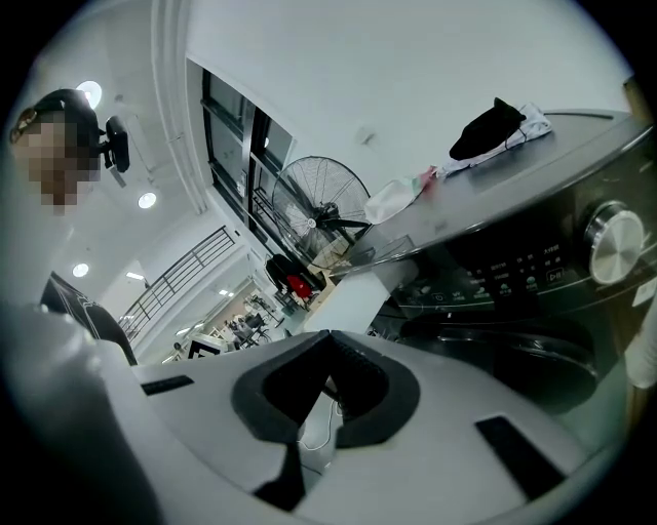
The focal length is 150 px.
Determine the distance from the surface at 427,206 to the drawer at 354,297.

22.8 cm

The surface at 346,157 and the drawer at 354,297: which one is nearer to the camera?

the drawer at 354,297

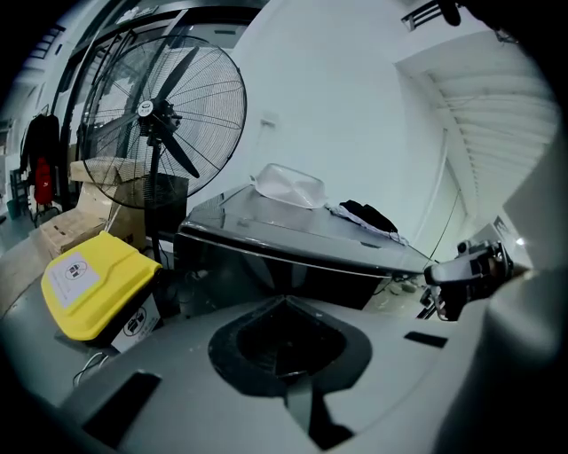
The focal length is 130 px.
Determine the distance from the surface at 264,214 to the surface at 396,155.

133.0 cm

The surface at 404,209 and the surface at 396,155: which one is nearer to the camera?

the surface at 396,155

